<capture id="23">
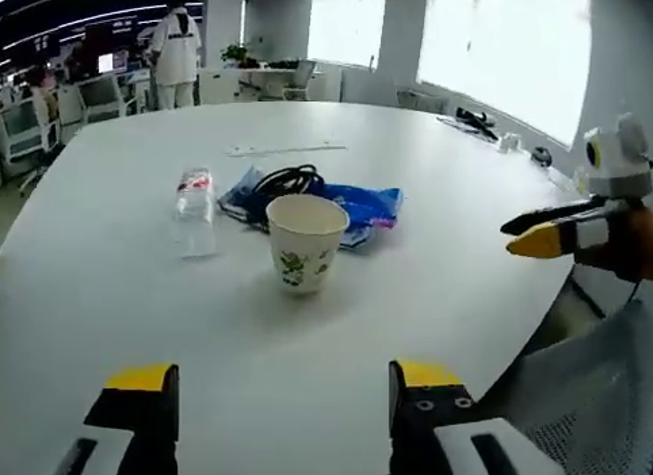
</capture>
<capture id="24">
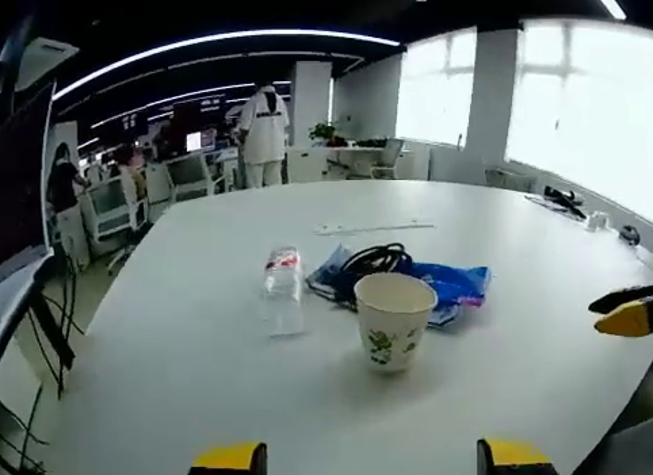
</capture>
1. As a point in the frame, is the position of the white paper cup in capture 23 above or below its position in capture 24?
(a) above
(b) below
a
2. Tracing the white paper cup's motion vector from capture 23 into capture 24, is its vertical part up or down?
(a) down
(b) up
a
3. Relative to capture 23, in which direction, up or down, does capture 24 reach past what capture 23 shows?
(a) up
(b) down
a
